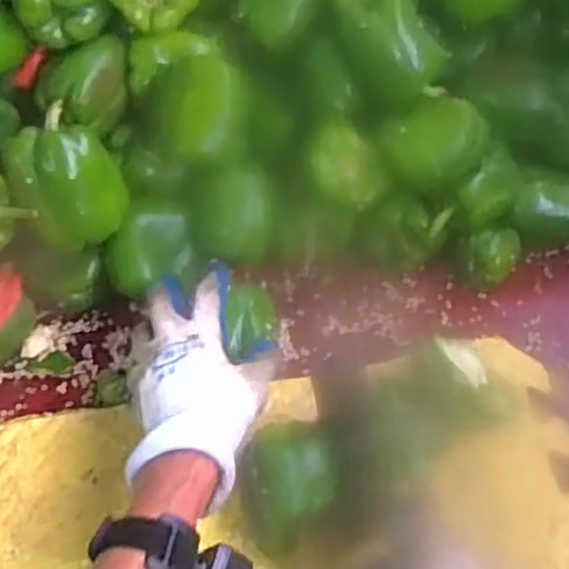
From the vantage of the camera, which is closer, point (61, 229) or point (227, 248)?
point (61, 229)

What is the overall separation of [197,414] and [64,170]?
0.713 feet

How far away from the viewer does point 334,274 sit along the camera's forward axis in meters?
0.686

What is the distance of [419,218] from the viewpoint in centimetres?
62.4

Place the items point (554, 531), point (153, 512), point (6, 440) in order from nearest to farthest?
point (153, 512) < point (554, 531) < point (6, 440)

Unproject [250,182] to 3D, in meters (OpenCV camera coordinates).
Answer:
(-0.027, -0.080, 0.622)

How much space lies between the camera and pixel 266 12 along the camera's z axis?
643 mm

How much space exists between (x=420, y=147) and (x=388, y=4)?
0.337 feet

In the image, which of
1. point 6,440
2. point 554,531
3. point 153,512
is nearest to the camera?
point 153,512

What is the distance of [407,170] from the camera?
23.59 inches

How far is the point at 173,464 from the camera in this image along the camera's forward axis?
0.458 meters

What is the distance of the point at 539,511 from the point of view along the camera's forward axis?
0.546 m

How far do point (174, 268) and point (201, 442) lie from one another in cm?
21.3

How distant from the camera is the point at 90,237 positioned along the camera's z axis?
602 mm

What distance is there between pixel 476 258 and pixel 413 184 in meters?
0.087

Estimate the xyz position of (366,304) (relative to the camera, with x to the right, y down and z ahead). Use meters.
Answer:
(0.071, 0.018, 0.667)

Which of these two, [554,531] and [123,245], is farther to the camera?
[123,245]

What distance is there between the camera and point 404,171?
600mm

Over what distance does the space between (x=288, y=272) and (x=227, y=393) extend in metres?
0.205

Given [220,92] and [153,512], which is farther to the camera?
[220,92]

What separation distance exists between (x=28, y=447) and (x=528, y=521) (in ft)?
1.241

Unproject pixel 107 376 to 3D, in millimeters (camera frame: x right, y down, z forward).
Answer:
(-146, 76, 639)

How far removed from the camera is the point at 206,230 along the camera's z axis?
648 mm
